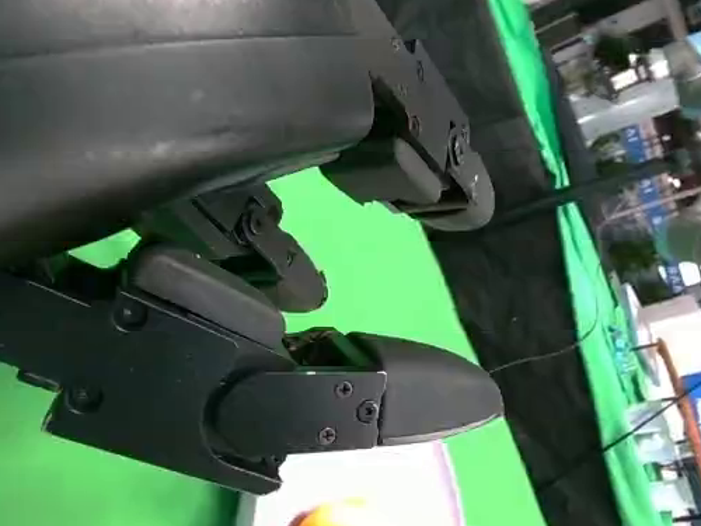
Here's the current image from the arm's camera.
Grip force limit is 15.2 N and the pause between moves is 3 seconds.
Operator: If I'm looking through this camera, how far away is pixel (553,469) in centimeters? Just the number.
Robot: 89
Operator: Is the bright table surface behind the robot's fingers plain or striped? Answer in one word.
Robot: Plain
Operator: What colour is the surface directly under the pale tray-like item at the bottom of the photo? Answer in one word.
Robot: Green
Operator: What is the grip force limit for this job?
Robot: 15.2 N
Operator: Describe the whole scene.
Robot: A black robotic hand with jointed fingers and visible screws fills the left side of the view, above a bright green surface. At the bottom, a pale tray-like item holds something orange and yellow that is partly cut off. A dark strip and green fabric run along the right, with a cluttered, blurry room beyond.
